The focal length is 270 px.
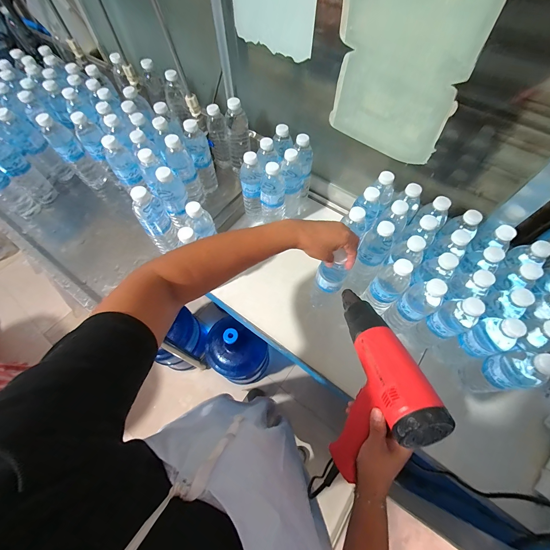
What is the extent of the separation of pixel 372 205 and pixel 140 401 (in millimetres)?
1348

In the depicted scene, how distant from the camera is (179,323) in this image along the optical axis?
1.12m

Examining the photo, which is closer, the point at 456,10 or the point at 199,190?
the point at 456,10

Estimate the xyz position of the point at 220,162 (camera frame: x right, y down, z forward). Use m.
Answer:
(-0.177, -0.364, 0.855)

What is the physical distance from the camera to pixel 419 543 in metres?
1.09

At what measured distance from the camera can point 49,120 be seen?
64.1cm

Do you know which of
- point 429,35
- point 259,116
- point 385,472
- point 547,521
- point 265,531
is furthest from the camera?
point 259,116

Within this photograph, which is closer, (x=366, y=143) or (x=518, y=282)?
(x=518, y=282)

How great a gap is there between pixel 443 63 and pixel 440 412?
1.725ft

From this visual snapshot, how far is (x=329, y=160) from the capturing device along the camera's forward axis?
0.72 metres

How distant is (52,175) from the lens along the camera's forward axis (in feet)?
2.66

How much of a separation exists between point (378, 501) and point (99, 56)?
1.64 meters

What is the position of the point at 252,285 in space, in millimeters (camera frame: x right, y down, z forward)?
(-58, 27, 682)

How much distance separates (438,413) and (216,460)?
0.26 meters

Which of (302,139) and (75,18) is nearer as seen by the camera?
(302,139)

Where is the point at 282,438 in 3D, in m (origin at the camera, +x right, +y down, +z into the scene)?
(0.013, 0.276, 0.448)

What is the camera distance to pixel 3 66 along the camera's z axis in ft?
2.50

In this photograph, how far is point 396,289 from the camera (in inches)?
20.32

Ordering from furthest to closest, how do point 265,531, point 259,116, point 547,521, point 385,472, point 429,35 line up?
point 259,116, point 547,521, point 429,35, point 385,472, point 265,531

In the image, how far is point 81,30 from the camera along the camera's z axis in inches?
40.09

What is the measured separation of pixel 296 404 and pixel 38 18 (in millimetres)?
1936

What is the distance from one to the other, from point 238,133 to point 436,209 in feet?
1.69

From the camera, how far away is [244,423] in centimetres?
37.2
